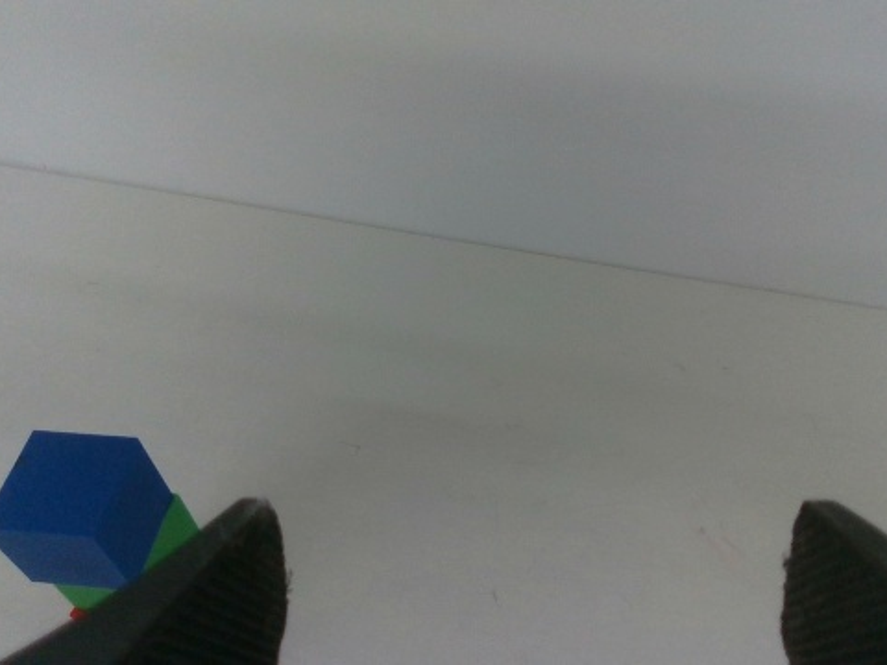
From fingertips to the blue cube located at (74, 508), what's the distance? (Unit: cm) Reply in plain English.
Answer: Straight-line range from the fingertips to the blue cube located at (74, 508): 31.8 centimeters.
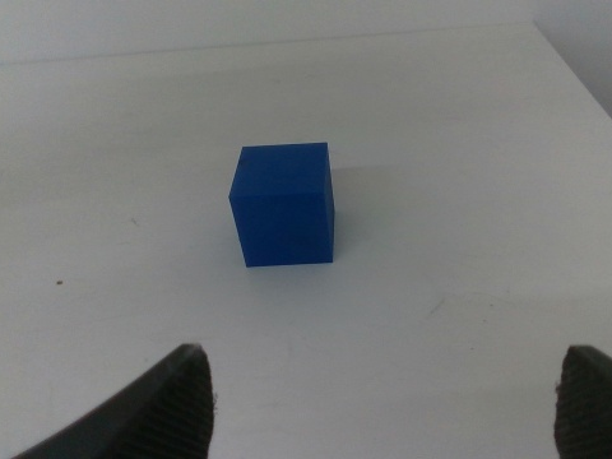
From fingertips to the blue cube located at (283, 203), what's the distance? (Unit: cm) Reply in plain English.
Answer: Straight-line range from the fingertips to the blue cube located at (283, 203): 19.5 centimeters.
